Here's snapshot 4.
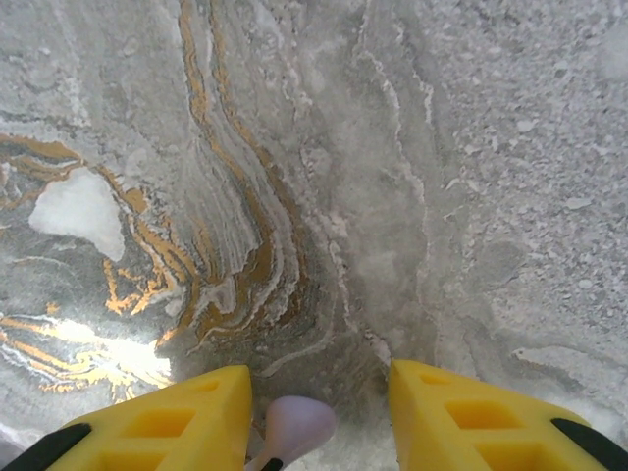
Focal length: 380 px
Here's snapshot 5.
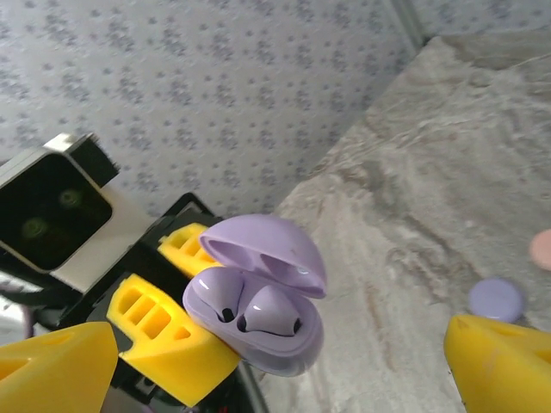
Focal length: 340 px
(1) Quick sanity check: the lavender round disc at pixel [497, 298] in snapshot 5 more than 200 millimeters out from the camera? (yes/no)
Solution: yes
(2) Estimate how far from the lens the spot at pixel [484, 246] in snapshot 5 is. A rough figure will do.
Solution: 398 millimeters
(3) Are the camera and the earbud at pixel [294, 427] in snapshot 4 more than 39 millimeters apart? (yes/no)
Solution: yes
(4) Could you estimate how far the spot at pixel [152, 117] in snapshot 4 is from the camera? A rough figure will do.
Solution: 83 millimeters
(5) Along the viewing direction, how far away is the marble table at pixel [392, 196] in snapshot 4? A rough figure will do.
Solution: 88 millimeters
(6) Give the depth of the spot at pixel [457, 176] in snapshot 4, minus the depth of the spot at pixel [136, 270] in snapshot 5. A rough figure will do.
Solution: -77 millimeters
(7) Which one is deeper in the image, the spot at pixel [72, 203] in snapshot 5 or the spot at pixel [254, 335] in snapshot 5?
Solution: the spot at pixel [72, 203] in snapshot 5
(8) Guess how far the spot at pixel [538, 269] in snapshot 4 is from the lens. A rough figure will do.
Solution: 93 millimeters
